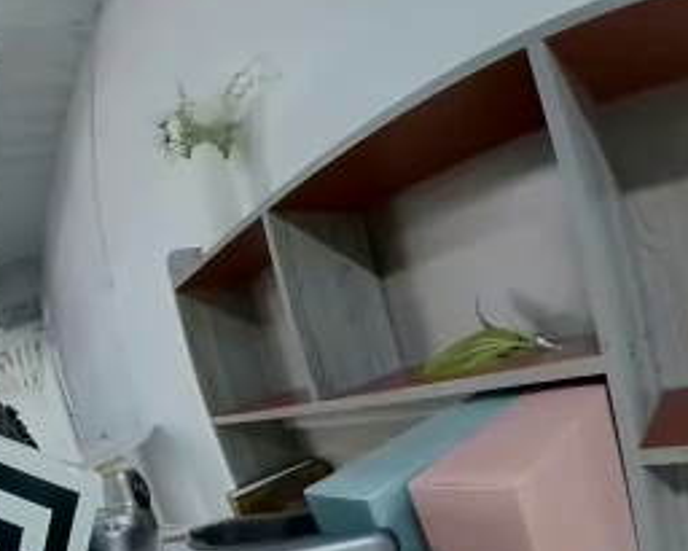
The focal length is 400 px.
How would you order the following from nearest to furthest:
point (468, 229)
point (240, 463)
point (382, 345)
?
point (468, 229) < point (382, 345) < point (240, 463)

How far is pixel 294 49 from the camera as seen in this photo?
658mm

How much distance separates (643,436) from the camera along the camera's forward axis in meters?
0.20

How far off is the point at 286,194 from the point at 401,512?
12.89 inches

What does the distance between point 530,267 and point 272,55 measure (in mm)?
568

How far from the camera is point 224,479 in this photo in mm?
1080

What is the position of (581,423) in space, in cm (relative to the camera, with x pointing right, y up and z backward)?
(12.1, -7.6, -17.7)

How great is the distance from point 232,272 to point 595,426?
1.932ft

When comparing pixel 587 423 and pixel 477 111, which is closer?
pixel 587 423

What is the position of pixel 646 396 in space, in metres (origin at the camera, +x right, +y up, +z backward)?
(0.205, -0.078, -0.219)

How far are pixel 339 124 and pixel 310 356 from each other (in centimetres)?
31.7

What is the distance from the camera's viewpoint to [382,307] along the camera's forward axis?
0.51 metres

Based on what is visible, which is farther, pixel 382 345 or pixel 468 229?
pixel 382 345

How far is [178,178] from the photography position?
1.01 m

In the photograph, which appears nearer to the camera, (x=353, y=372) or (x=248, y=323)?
(x=353, y=372)

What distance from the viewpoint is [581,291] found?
0.33m

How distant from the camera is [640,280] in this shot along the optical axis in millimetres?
277

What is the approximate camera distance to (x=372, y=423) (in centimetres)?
56.4

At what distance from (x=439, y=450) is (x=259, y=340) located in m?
0.58

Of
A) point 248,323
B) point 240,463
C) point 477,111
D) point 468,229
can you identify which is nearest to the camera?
point 477,111

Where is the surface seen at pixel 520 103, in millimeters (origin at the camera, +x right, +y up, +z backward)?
(127, 144, -307)

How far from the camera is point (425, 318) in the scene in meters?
0.47

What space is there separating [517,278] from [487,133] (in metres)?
0.14
